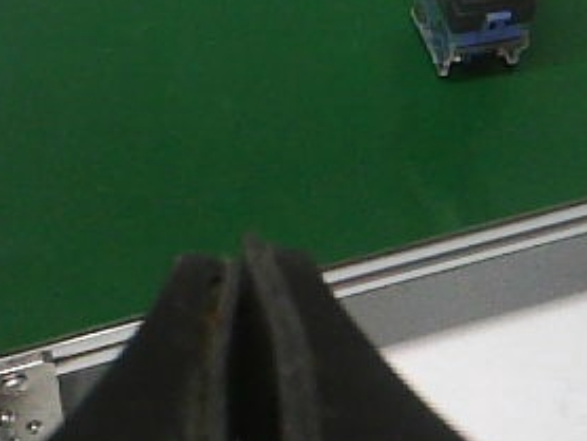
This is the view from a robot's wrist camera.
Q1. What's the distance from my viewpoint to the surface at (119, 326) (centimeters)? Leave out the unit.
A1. 30.8

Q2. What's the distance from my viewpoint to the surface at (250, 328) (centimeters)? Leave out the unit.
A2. 11.4

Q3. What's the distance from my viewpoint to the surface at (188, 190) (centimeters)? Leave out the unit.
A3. 33.3

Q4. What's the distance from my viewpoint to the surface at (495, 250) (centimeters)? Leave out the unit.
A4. 34.3

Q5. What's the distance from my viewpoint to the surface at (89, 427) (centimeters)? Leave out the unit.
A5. 8.1

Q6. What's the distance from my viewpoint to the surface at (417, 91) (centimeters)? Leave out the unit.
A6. 35.8

